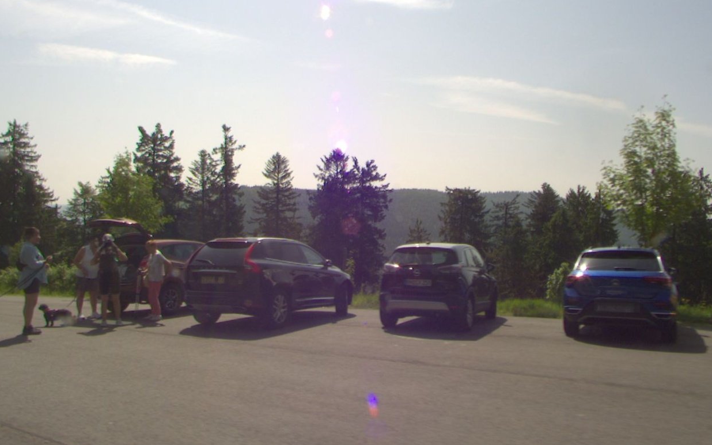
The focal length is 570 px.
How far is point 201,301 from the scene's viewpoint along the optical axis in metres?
10.00

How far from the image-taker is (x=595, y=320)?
9.45 meters

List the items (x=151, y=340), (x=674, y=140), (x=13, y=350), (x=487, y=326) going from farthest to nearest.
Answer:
(x=674, y=140) > (x=487, y=326) > (x=151, y=340) > (x=13, y=350)

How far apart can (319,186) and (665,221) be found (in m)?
67.2

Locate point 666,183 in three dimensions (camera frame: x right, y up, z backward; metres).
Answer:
(7.08, 0.84, -13.04)

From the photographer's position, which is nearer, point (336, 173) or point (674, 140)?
point (674, 140)

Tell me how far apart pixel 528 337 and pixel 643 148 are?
695 cm

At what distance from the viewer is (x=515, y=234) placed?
71462 millimetres

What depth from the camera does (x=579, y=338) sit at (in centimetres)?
986

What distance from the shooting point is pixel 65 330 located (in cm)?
991

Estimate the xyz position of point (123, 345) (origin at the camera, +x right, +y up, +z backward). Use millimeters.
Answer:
(-3468, -1764, -8352)

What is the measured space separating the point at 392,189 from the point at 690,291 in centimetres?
4239

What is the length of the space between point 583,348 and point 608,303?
3.04 feet

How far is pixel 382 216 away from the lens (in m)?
73.1

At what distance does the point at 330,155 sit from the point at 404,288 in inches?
2739

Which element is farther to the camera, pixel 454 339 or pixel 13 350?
pixel 454 339

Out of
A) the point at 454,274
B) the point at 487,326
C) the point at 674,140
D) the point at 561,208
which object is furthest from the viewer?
the point at 561,208

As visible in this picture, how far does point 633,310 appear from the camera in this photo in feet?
29.6

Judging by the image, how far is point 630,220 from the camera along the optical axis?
1405 cm

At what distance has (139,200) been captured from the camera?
19.2m

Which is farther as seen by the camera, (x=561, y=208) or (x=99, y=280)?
(x=561, y=208)

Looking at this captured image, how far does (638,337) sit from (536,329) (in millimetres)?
1779

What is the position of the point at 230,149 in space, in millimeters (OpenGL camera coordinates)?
(-16863, 9343, -76095)
